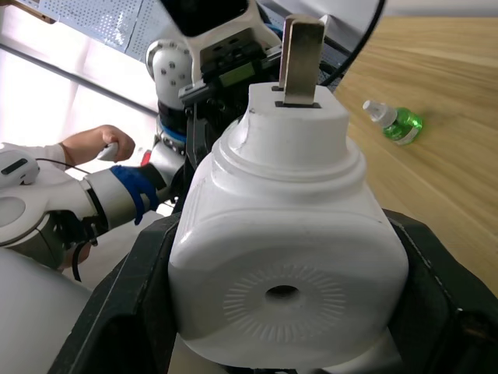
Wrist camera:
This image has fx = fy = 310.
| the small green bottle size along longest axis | 8.0 cm. |
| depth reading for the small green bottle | 39.8 cm. |
